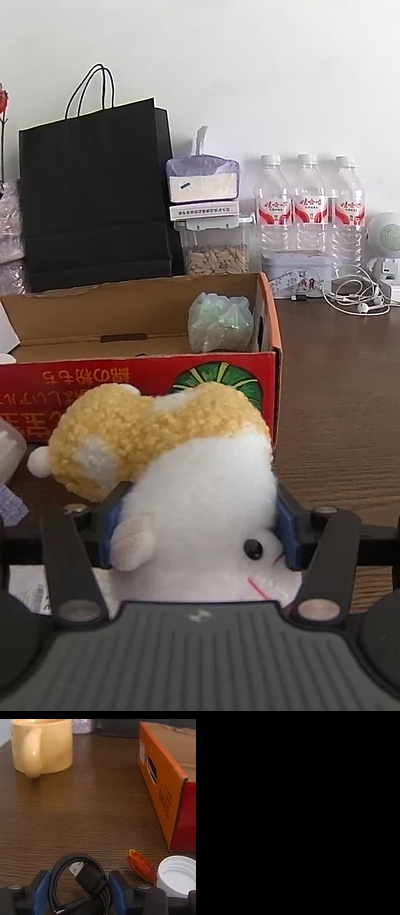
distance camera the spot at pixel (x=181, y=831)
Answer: 8.0 inches.
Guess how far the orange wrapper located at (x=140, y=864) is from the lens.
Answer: It's roughly 7.3 inches from the lens.
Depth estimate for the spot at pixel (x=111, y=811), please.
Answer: About 10.9 inches.
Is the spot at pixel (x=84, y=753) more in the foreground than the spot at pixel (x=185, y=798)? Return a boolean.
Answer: False
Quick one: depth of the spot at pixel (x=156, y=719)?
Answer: Around 21.2 inches.
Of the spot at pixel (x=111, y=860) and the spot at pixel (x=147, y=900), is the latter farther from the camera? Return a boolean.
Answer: False
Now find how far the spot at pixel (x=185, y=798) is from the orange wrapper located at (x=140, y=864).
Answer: About 2.4 inches.
